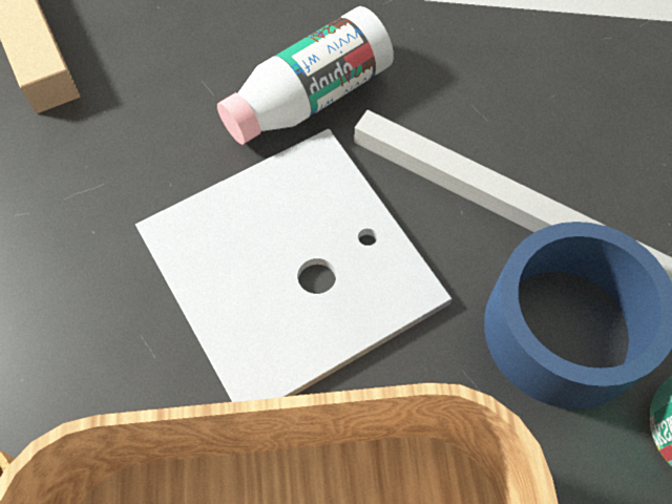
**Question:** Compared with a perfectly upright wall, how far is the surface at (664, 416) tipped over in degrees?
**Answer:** 0

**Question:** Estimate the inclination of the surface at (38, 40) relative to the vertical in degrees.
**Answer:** 90

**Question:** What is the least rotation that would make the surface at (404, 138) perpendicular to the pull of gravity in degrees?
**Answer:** 0

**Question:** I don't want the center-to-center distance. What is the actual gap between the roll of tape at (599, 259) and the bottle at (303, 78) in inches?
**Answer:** 6.3

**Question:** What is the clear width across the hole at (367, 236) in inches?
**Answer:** 0.5

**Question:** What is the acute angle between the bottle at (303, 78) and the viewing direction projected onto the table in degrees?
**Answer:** 52

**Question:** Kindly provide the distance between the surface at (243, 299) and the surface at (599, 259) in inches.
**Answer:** 8.2

